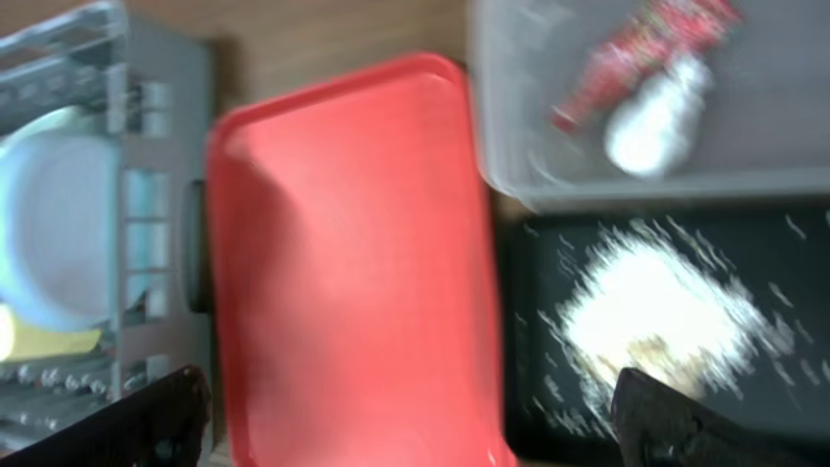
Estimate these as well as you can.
Query: how far r the fingers from the red tray at <355, 274>
In metres, please. Number only.
Result: 0.316
Query: Give me the side offset to the black tray at <773, 240>, measured from the fingertips. In metres, please.
Result: right: 0.249
Query: Given the gripper's current pointing direction, how far ahead of the fingertips is the black tray at <773, 240>? In metres, please. Number only.
Result: 0.190
